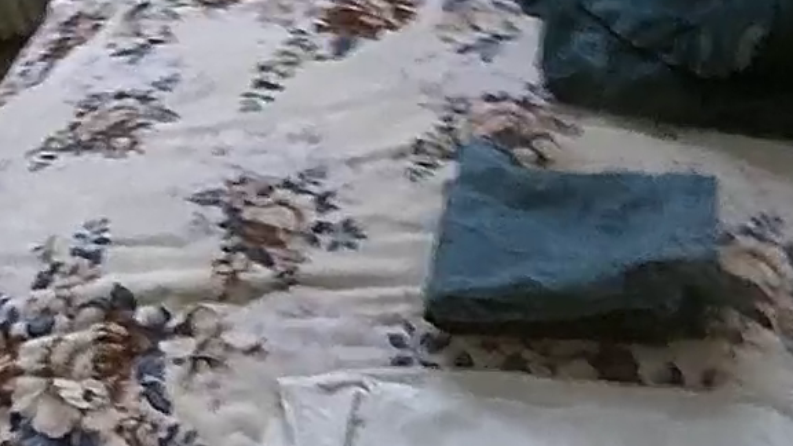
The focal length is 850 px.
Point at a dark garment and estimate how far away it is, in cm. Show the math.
Position in the image: (537, 252)
Opposite edges: (439, 231), (725, 275)
Size in the image = √((725 - 439)² + (275 - 231)²) = 289 px
Actual size ≈ 30.6 cm
Depth = focal length · actual size / size in the image = 850 · 30.6 / 289 = 90.0 cm
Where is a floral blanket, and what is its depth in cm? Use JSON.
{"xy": [193, 203], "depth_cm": 105.9}
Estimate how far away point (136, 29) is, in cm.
134.0
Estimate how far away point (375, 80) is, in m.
1.19
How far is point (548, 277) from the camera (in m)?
0.84
